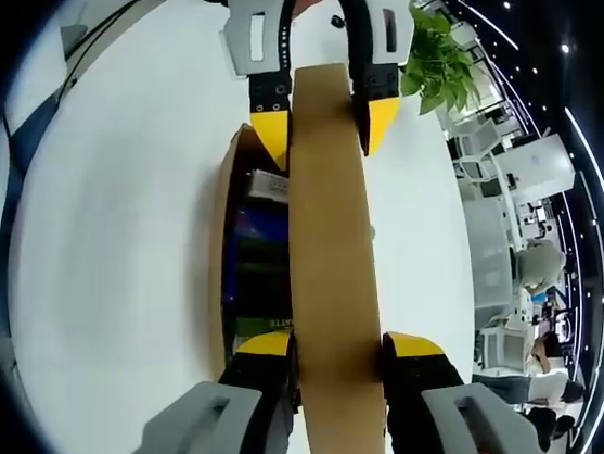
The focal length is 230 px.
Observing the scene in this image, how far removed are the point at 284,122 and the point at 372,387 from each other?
140mm

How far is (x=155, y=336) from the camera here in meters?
0.197

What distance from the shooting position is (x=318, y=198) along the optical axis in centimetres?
11.8

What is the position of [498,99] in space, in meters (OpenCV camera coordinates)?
(4.581, -3.173, 3.295)

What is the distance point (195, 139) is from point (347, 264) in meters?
0.281

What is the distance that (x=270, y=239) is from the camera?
0.760 feet

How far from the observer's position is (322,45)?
0.524 meters

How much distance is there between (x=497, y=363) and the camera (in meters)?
1.285

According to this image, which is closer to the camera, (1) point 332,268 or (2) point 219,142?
(1) point 332,268

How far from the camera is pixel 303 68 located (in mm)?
154

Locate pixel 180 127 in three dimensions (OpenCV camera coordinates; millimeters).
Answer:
(-176, -139, 269)

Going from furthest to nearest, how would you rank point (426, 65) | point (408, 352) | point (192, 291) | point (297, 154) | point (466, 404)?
point (426, 65) > point (192, 291) > point (297, 154) > point (408, 352) > point (466, 404)

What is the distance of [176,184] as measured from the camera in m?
0.254

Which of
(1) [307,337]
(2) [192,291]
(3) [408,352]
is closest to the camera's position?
(3) [408,352]

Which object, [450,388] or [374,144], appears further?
[374,144]

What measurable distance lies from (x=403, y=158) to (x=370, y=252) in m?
0.549

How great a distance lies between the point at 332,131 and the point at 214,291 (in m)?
0.184

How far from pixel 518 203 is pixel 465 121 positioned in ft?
7.346

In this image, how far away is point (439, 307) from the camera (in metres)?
0.487

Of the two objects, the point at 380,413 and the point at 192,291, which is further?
the point at 192,291

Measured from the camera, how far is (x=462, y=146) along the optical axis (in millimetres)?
1932

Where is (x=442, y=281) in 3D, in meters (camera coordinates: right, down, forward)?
(0.377, 0.150, 0.521)

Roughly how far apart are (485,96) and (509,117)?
2.665ft
